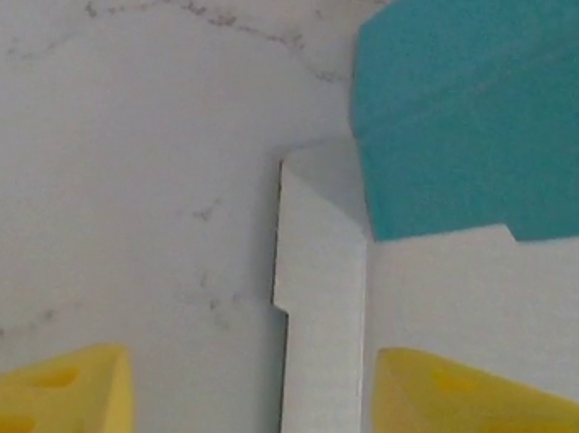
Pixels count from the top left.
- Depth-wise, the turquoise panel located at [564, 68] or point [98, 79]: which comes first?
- The turquoise panel located at [564, 68]
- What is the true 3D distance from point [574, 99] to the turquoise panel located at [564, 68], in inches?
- 0.2in
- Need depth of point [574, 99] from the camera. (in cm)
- 9.9cm
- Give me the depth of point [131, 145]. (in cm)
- 13.6cm
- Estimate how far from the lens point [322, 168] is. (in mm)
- 154mm
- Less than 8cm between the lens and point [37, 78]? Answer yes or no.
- No
